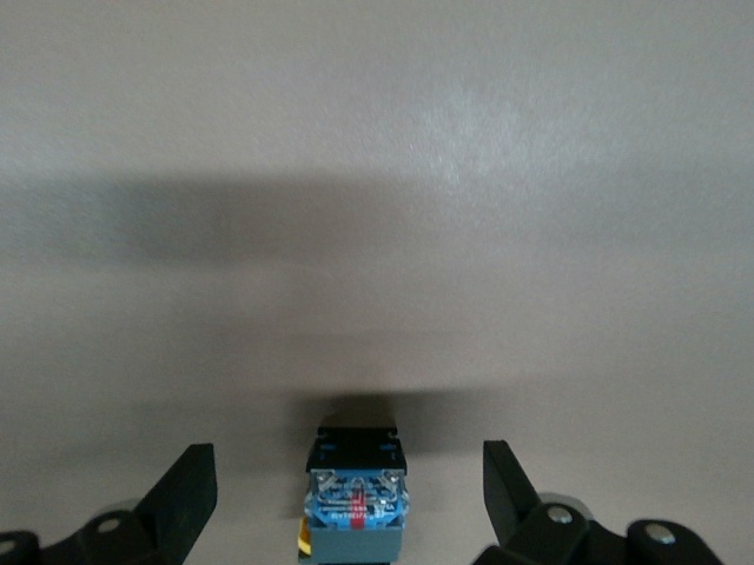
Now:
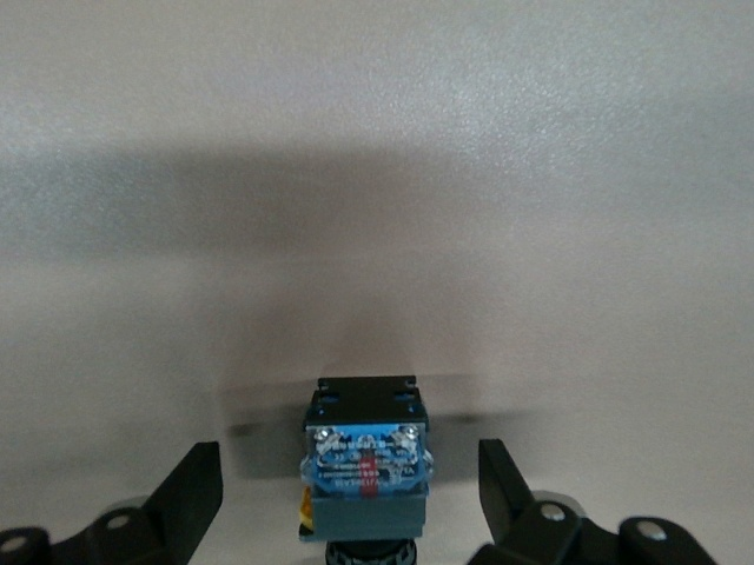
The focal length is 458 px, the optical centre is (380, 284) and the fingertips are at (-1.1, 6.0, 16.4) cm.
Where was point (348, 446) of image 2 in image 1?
[343, 486]
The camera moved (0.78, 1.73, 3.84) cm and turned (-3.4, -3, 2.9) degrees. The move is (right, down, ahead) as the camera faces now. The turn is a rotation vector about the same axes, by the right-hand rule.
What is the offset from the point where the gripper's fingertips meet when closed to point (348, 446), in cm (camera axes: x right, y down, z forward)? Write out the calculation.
Same point in image 1: (343, 486)
Lens distortion: small
Without the rotation = (343, 486) rotated by (3.4, 3, -2.9) degrees = (377, 455)
Shift in x = 377 − 348 = 29 px
Pixels from centre = 377 − 380 = -3 px
Depth = (focal length × move right − pixels from centre × move ahead) / shift = (458 × 0.78 − (-3) × 3.84) / 29 = (357.24 − (-11.52)) / 29 = 368.76 / 29 = 12.7 cm
Right of the camera = (x − centre x) × depth / focal length = (348 − 380) × 12.7 / 458 = -0.9 cm
Down from the camera = (y − centre y) × depth / focal length = (446 − 284) × 12.7 / 458 = 4.5 cm
From the fingertips = (right, down, depth) − fingertips = (-0.9, 4.5, 12.7) − (-1.1, 6.0, 16.4) = (0.2, -1.5, -3.7) cm
Between the fingers? no
